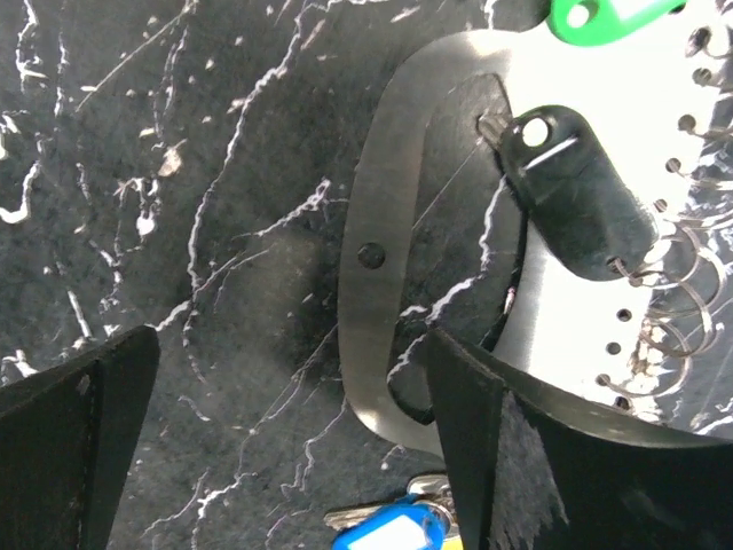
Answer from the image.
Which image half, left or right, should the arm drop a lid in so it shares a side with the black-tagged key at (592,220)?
right
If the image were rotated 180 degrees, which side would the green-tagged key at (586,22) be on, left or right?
left
